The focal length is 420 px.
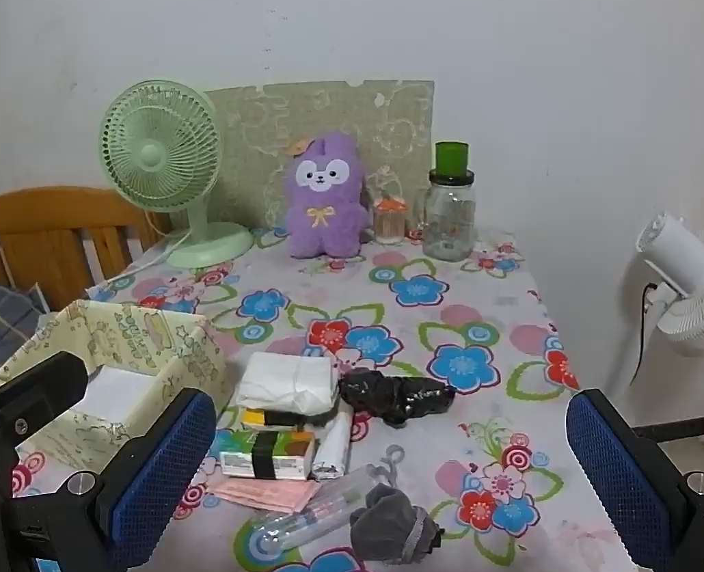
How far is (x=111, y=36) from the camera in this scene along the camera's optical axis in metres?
0.679

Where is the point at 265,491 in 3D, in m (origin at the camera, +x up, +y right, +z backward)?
(-0.159, -0.070, -0.296)

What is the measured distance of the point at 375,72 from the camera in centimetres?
67.7

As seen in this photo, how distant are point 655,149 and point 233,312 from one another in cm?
82.6

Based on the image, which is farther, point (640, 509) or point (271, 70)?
point (271, 70)

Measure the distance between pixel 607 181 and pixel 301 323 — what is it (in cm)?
63.6

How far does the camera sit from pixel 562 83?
0.628 meters

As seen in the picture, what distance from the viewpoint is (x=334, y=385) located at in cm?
37.7

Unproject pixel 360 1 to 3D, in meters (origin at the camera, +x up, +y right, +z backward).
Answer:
(0.496, 0.004, -0.614)

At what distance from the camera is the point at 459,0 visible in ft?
1.931

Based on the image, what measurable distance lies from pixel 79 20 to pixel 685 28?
1.284 m

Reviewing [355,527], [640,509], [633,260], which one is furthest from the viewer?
[633,260]

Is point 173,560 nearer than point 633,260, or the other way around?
point 173,560

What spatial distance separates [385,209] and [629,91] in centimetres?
52.7

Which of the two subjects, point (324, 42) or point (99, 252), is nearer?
point (324, 42)

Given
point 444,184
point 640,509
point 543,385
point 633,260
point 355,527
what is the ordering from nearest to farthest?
point 640,509 → point 355,527 → point 543,385 → point 444,184 → point 633,260

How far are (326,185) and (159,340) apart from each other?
38.9 cm

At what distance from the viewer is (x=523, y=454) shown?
33.2 centimetres

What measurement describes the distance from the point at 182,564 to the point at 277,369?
7.92 inches

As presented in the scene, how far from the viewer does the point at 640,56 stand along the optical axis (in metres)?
0.565

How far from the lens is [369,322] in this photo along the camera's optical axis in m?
0.533

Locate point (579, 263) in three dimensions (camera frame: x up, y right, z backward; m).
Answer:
(0.045, 0.472, -0.787)

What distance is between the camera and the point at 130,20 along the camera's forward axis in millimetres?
661
